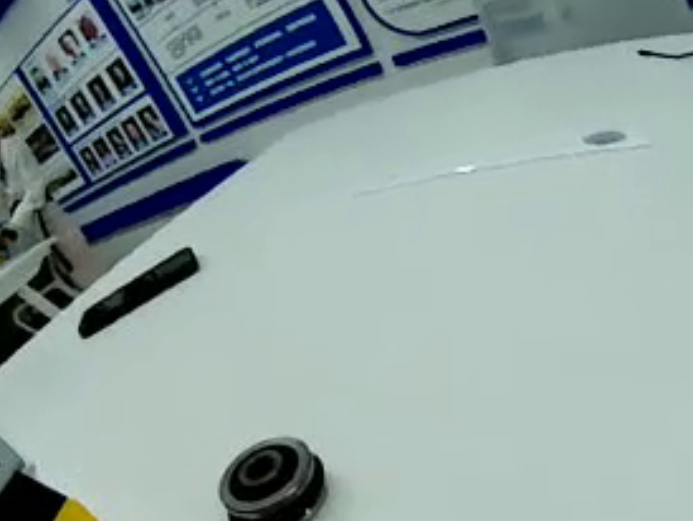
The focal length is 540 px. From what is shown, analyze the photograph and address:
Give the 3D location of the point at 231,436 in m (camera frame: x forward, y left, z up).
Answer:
(0.261, 0.058, -0.091)

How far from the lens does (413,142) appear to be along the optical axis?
66.3 centimetres

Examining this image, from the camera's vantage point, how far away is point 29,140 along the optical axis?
10.800ft

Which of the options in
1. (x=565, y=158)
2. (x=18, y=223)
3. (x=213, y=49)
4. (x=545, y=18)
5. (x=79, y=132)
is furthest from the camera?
(x=79, y=132)

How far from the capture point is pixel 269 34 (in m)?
2.292

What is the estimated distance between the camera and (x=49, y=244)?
1912mm

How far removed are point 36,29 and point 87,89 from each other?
0.555m

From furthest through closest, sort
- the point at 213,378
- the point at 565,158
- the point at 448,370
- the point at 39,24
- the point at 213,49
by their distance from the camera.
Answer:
the point at 39,24
the point at 213,49
the point at 565,158
the point at 213,378
the point at 448,370

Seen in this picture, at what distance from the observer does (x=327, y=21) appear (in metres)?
2.160

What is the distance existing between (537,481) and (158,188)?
10.445ft

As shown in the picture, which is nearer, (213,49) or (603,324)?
(603,324)

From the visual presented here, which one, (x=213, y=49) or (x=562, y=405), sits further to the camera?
(x=213, y=49)

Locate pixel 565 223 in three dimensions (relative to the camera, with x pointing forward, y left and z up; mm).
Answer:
(333, -145, 29)

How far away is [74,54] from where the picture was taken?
8.943 feet

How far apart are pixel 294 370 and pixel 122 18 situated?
280.4 cm

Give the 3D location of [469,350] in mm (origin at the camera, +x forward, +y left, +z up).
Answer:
(254, -61, -41)

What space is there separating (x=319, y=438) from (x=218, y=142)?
105.24 inches

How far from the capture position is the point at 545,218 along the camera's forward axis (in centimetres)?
34.9

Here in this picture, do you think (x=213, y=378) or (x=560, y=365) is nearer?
(x=560, y=365)

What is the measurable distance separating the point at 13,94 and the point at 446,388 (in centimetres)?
385.7

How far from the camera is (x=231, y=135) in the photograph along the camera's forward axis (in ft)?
8.790

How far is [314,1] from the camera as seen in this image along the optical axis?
212.2 centimetres

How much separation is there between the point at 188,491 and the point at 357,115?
90.5cm
